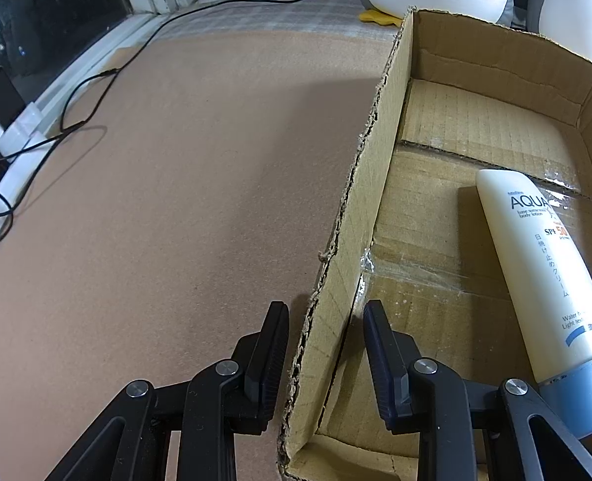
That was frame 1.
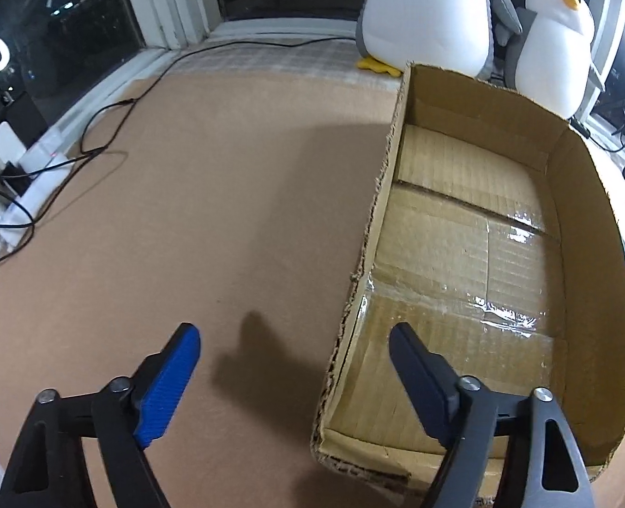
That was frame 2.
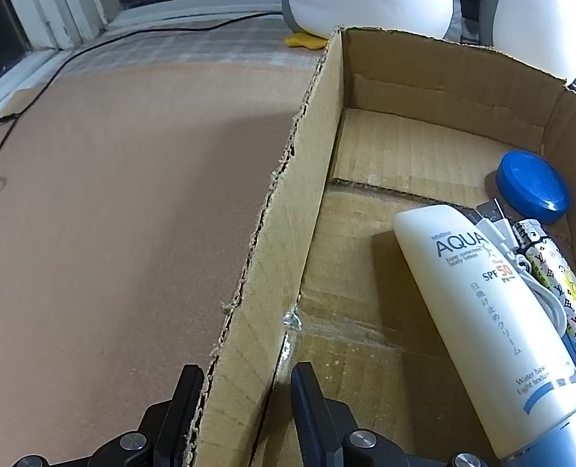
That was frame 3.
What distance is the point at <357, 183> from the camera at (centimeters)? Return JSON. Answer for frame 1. {"result_cm": 9.8}
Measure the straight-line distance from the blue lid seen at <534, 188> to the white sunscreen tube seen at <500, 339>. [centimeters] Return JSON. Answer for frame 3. {"result_cm": 11.0}
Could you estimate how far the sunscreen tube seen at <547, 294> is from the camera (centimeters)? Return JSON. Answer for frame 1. {"result_cm": 9.0}
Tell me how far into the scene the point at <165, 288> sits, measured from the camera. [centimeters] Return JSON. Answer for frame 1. {"result_cm": 15.6}
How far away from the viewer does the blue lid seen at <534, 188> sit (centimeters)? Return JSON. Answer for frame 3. {"result_cm": 16.3}
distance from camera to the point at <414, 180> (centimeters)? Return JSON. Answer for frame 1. {"result_cm": 16.0}
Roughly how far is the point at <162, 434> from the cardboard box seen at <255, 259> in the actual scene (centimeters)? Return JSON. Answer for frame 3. {"result_cm": 5.1}
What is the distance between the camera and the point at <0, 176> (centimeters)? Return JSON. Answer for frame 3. {"result_cm": 23.2}
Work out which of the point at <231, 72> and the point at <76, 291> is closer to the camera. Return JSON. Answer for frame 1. {"result": "point at <76, 291>"}
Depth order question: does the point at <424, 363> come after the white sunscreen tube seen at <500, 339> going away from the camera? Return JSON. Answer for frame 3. {"result": true}
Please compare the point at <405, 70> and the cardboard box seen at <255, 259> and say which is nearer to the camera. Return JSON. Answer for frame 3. {"result": "cardboard box seen at <255, 259>"}
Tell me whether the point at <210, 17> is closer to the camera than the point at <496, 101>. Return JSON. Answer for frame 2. {"result": false}
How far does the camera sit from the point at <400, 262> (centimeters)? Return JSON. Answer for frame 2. {"result_cm": 16.8}
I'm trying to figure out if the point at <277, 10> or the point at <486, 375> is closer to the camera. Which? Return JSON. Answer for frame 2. {"result": "point at <486, 375>"}
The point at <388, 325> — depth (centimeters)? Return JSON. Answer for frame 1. {"result_cm": 10.1}
